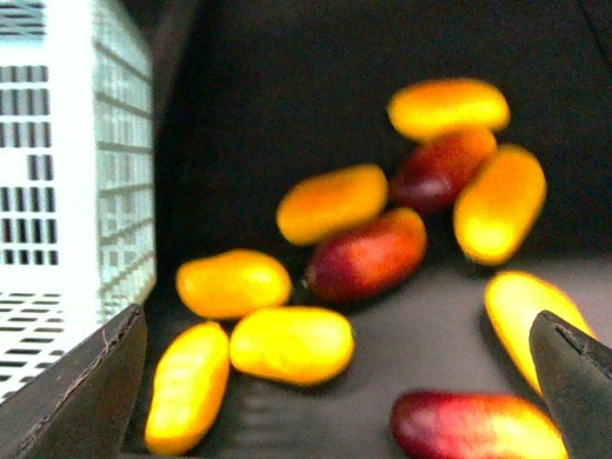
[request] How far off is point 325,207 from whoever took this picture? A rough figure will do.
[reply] 18 in
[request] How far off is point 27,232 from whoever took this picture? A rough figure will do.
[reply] 17 in
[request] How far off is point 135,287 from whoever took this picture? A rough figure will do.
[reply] 12 in
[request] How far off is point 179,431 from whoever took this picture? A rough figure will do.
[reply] 15 in
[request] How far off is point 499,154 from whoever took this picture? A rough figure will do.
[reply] 18 in
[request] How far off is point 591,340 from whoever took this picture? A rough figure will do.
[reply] 3 in
